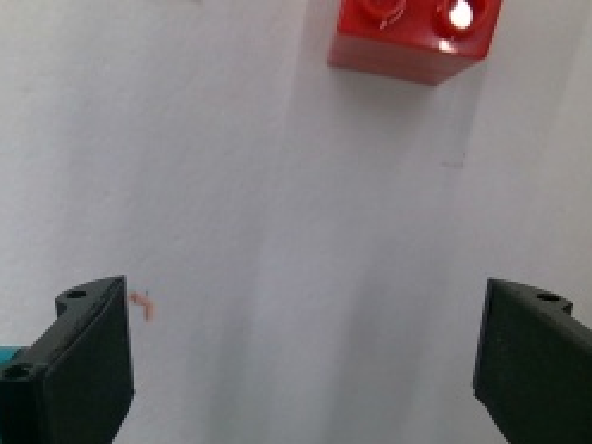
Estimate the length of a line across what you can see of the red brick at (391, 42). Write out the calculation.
Real size ≈ 3.4 cm
Endpoints: (330, 42), (490, 42)
Apparent size = 490 - 330 = 160 px
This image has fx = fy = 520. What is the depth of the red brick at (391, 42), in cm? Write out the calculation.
Distance = focal length * real size / apparent size = 520 * 3.4 / 160 = 11.1 cm
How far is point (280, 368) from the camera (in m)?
0.165
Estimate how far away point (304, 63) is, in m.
0.146
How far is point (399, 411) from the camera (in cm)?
16.4
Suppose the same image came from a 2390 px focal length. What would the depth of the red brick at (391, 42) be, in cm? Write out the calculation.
Distance = focal length * real size / apparent size = 2390 * 3.4 / 160 = 50.8 cm
